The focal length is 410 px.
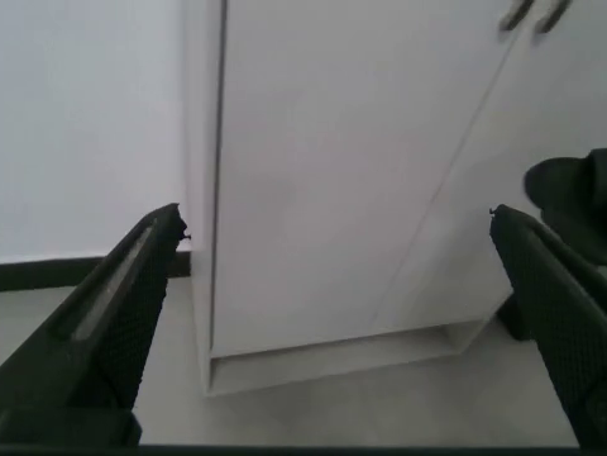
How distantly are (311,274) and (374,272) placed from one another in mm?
81

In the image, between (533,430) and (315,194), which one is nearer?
(315,194)

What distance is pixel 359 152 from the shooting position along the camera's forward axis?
0.343 metres

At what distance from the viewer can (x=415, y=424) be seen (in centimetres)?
62.8

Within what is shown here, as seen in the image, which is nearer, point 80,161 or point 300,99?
point 300,99

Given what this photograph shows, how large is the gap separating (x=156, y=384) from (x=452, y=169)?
0.504m

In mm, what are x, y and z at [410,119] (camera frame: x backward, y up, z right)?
(-335, 88, 87)

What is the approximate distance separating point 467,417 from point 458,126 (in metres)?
0.505

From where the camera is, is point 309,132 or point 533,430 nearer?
point 309,132

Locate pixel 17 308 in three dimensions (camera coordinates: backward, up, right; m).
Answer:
(-0.643, -0.126, -0.449)

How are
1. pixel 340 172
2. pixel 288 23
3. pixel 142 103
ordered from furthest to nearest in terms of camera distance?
1. pixel 142 103
2. pixel 340 172
3. pixel 288 23

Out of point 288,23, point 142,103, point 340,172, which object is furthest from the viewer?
point 142,103

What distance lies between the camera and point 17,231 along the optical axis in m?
0.585

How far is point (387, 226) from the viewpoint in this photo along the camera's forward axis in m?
0.422

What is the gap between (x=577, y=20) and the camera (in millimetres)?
316

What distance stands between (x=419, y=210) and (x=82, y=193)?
451 mm

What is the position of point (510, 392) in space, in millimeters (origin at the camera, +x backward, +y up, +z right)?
(-691, -279, 352)

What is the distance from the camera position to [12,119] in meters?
0.483

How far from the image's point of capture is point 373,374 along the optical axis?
67.5 centimetres

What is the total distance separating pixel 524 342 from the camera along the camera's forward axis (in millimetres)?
765

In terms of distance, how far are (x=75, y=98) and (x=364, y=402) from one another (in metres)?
0.581

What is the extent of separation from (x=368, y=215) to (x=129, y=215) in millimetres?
391

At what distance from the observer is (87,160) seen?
0.543 meters
